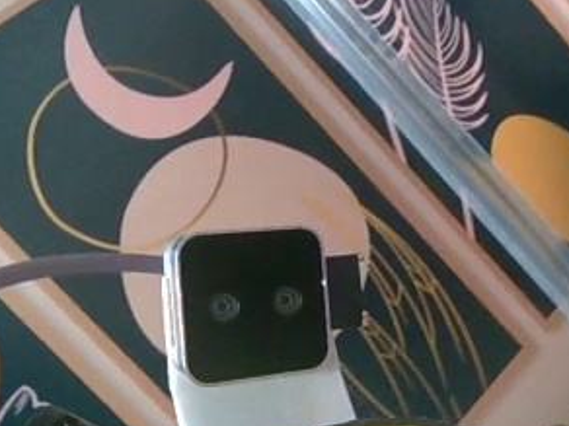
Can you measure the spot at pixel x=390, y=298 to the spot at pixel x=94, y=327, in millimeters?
298 mm
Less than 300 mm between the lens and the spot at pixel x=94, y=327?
No
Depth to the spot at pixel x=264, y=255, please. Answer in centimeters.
21.9 cm
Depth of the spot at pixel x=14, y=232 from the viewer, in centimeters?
75.0 cm
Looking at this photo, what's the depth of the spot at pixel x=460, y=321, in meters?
0.826 m
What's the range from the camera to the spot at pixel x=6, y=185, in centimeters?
75.7 cm
